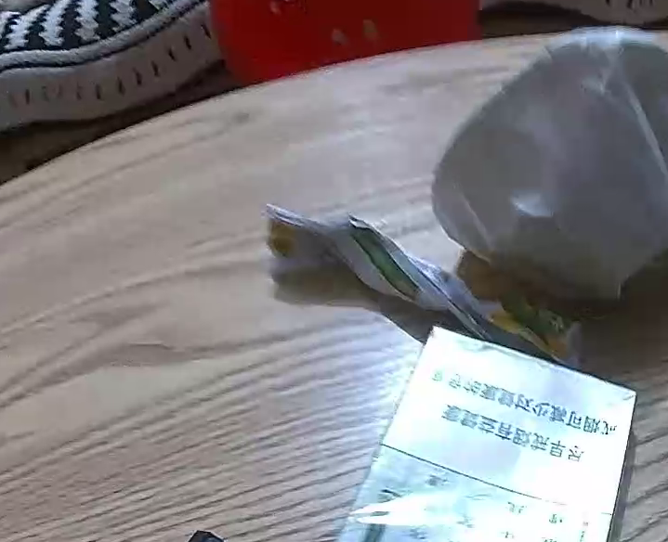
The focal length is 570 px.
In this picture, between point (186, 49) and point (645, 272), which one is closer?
point (645, 272)

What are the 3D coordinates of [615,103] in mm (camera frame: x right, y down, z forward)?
(67, -44, 126)

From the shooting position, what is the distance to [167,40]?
802mm

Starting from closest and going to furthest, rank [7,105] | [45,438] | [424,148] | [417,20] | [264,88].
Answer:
[45,438]
[424,148]
[264,88]
[417,20]
[7,105]

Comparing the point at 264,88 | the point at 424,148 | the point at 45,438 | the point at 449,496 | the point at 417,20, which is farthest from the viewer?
the point at 417,20

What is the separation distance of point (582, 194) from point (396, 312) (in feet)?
0.23

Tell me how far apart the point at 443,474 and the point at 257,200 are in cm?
16.0

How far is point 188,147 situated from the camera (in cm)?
30.6

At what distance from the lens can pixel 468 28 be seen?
669mm

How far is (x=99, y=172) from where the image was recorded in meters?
0.31

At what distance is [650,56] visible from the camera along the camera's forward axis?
0.425 ft

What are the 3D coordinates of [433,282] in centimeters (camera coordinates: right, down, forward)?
(2.9, 0.3, 16.6)

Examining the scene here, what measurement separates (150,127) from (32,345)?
0.582ft

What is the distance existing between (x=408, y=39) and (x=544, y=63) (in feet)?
1.91

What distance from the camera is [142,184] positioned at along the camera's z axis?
0.936ft

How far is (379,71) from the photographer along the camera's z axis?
338 mm

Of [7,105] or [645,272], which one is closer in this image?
[645,272]

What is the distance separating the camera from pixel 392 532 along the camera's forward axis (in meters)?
0.11

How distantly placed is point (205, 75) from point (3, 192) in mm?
570

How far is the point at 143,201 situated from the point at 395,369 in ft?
0.55

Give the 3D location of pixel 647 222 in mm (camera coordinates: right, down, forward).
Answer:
(81, -15, 134)

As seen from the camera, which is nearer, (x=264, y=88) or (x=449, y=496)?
(x=449, y=496)

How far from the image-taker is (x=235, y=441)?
0.506 feet
